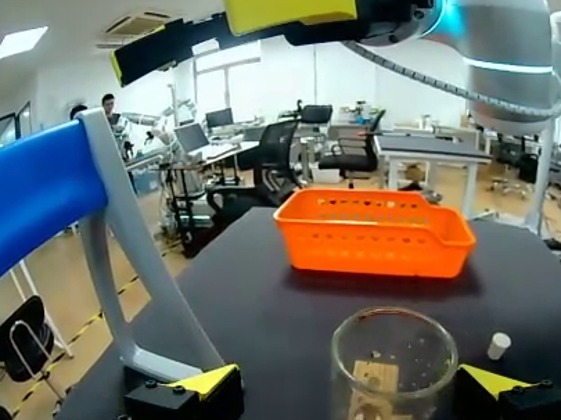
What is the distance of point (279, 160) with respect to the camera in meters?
1.730

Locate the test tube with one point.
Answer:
(391, 401)

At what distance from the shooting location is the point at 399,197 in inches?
19.31

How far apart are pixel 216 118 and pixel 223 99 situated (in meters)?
0.423

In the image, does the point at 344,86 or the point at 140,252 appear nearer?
the point at 140,252

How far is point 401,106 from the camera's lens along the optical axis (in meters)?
4.569

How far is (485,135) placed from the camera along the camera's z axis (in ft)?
12.419

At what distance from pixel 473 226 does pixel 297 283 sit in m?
0.405

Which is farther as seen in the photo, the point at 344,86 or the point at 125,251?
the point at 344,86

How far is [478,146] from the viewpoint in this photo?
12.903ft

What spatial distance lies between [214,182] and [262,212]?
247.8 centimetres

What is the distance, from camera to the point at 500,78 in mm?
207

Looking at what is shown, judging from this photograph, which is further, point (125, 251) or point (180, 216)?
point (180, 216)

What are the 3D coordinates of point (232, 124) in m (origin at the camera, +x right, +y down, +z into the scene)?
(-1.016, -1.726, 5.698)

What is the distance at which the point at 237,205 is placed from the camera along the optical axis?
5.296ft

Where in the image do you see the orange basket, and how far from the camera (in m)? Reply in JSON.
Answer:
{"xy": [374, 230], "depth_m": 0.374}

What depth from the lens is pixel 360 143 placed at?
2.775 m

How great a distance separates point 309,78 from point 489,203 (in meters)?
3.700

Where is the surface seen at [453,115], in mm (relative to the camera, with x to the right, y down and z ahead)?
(2854, -1777, 4295)
